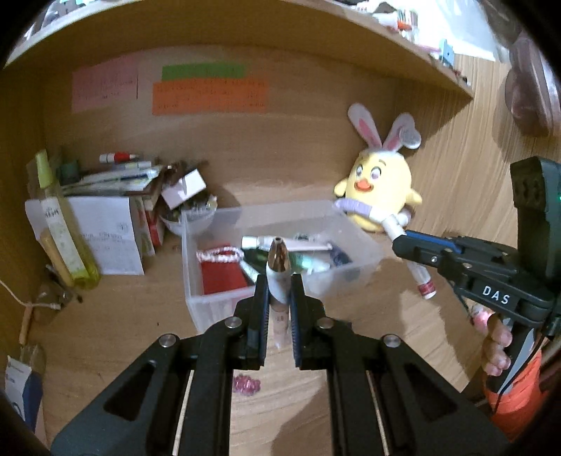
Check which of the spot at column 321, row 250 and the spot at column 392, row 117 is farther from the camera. The spot at column 392, row 117.
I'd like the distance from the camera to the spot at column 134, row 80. 23.7 cm.
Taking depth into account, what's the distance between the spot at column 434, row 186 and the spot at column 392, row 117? 20.8 cm.
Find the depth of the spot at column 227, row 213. 32.1 cm.
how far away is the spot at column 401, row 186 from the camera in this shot 36.7 cm.
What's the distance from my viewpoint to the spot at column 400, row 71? 28.6 cm.
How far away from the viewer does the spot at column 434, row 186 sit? 36.2 cm.
